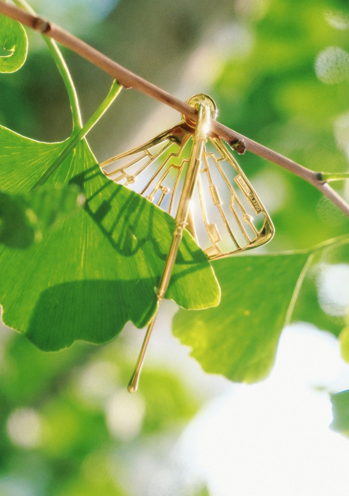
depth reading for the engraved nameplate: 0.103m
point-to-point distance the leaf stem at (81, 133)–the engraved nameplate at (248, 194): 0.038m
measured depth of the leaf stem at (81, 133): 0.104m
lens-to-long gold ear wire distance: 0.097m
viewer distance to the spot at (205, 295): 0.105m
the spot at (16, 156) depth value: 0.109m
